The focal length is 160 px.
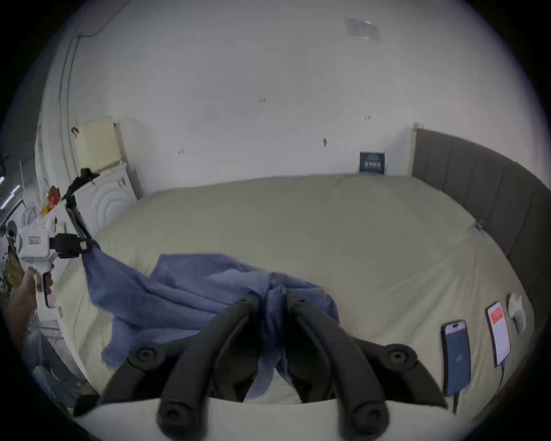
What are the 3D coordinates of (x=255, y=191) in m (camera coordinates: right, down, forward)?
(-0.096, -0.140, 0.774)

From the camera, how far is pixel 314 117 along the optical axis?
78.9 cm

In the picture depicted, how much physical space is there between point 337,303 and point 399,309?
0.12m

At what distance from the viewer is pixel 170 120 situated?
84.8 cm

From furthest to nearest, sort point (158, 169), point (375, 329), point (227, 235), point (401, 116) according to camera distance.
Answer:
point (158, 169), point (401, 116), point (227, 235), point (375, 329)

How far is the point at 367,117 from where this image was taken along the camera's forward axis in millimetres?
732

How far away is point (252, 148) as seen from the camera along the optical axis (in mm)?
928

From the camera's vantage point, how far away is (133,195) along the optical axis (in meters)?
1.07

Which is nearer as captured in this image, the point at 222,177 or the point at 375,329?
the point at 375,329

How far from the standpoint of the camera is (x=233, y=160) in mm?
981

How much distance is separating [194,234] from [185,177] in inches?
31.06

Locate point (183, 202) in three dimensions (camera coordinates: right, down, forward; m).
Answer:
(-0.510, -0.100, 0.804)

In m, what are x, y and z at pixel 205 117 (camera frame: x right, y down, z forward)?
(-0.449, -0.657, 0.839)

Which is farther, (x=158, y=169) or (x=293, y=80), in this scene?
(x=158, y=169)

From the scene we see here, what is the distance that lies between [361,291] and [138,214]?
113.6 cm

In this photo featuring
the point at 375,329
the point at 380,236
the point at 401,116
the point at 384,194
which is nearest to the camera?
the point at 375,329

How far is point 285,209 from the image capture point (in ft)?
1.90

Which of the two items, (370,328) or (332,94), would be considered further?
(332,94)

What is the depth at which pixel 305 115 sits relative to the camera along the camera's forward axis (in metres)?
0.79

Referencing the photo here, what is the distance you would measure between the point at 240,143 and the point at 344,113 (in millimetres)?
654

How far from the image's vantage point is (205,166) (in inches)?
40.14

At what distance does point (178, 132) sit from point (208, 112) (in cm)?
27.8

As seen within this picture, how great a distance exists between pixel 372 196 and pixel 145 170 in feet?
5.38
